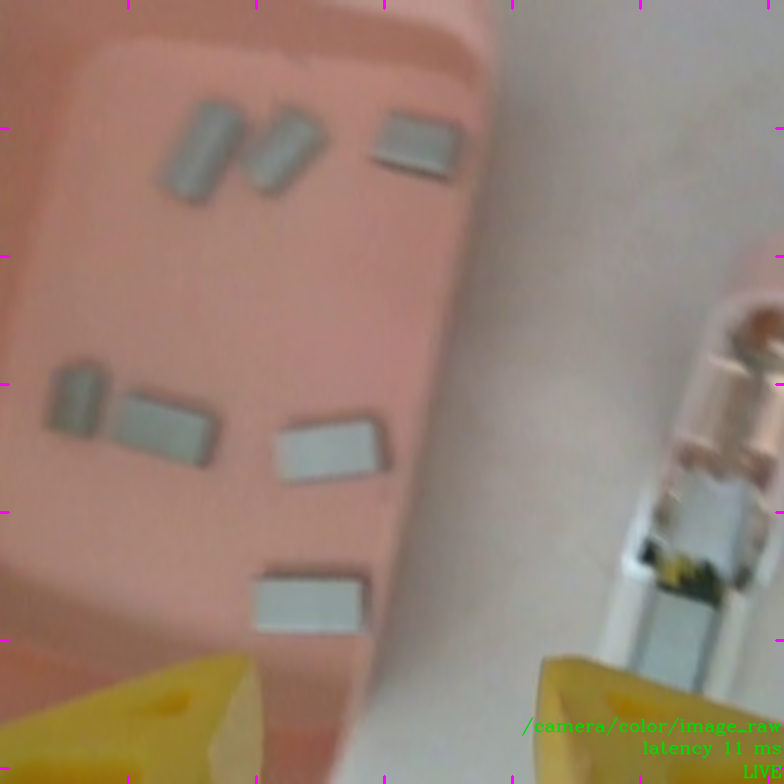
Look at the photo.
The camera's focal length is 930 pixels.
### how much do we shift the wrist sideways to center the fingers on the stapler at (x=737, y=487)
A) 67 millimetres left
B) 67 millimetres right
B) 67 millimetres right

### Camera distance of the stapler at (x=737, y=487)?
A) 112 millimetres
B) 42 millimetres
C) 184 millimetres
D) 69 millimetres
C) 184 millimetres

